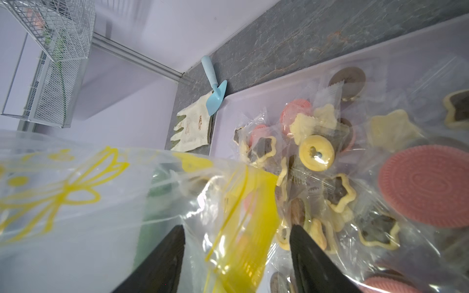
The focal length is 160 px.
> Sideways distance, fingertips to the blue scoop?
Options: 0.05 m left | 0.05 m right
0.05 m left
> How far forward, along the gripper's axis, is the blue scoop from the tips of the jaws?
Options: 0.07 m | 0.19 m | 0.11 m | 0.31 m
0.31 m
